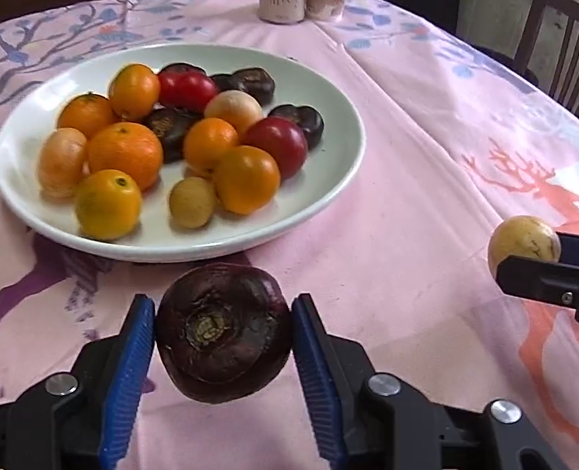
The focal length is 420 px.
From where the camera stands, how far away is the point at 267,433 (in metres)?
0.163

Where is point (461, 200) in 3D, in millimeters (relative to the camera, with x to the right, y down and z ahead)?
(124, -22, 281)

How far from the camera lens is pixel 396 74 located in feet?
1.359

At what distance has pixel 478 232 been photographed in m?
0.261

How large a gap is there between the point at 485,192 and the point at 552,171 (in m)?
0.102

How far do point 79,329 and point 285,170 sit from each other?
14.9 cm

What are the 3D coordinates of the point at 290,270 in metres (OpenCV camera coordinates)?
(0.001, 0.019, 0.226)

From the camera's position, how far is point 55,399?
67 millimetres

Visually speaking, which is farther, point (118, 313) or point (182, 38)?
point (182, 38)

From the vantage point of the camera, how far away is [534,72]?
4.111 feet

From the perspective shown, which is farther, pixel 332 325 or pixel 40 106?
pixel 40 106

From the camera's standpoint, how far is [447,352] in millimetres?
198

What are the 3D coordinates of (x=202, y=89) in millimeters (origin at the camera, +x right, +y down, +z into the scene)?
(-59, -101, 272)

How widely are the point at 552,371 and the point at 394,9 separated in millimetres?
587

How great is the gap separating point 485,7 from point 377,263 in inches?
65.60

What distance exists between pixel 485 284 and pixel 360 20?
452mm

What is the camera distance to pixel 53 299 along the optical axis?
193 mm

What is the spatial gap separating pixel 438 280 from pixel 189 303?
161 mm

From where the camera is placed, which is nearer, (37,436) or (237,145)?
(37,436)

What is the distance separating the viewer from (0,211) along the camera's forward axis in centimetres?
22.7

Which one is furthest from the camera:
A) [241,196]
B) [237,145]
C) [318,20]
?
[318,20]

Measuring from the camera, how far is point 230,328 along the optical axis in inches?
4.58

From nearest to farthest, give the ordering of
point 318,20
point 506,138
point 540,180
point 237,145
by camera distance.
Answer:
point 237,145
point 540,180
point 506,138
point 318,20
